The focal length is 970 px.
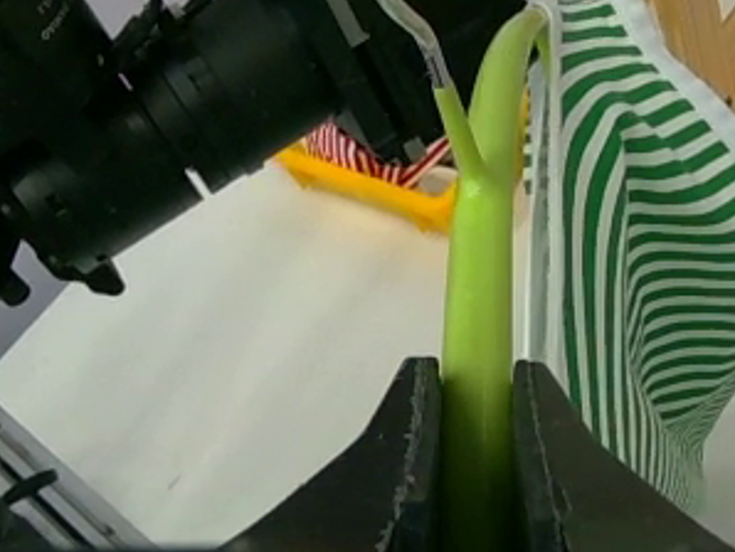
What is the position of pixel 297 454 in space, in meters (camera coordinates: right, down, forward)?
(-0.049, 0.129, 0.717)

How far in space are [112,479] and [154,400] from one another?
69 mm

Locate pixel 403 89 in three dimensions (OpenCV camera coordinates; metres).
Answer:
(0.013, -0.066, 0.340)

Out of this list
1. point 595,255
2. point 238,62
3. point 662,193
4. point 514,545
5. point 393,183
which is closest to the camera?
point 514,545

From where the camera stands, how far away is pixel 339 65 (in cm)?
32.1

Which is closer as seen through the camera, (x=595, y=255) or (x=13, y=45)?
(x=595, y=255)

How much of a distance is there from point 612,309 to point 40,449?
0.698 meters

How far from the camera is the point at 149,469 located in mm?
777

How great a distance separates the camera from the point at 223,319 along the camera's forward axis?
2.756ft

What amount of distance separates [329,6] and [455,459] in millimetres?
219

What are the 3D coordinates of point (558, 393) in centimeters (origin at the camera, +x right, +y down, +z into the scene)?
(2.3, 1.4, 11.7)

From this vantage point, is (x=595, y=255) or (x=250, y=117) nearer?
(x=595, y=255)

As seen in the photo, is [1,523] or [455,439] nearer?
[455,439]

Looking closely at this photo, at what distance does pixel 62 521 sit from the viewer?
2.578 feet

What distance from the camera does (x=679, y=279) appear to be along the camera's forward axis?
0.284 meters

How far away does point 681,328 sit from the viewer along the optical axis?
0.966ft

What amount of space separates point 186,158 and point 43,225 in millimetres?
50

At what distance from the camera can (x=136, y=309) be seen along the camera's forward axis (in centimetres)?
89.9

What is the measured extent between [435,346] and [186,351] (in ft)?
0.767

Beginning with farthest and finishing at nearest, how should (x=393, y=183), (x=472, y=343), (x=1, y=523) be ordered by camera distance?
(x=393, y=183), (x=1, y=523), (x=472, y=343)

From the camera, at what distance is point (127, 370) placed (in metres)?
0.858

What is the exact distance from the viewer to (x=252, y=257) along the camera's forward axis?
2.850ft

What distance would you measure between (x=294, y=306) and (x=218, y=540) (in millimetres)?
198
